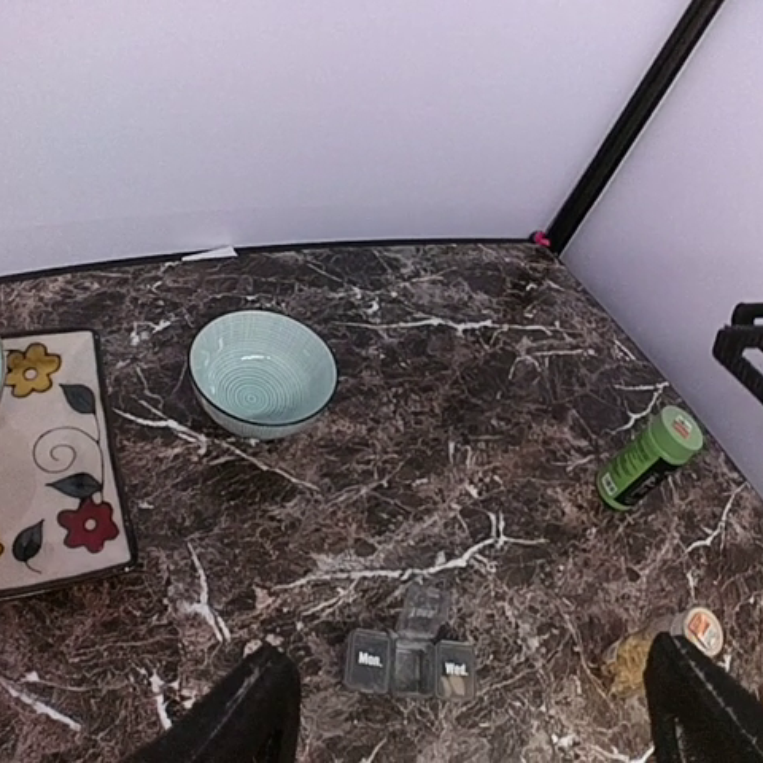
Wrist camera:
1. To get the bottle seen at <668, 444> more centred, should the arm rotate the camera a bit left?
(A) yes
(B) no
B
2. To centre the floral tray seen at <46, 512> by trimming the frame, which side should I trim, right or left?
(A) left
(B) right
B
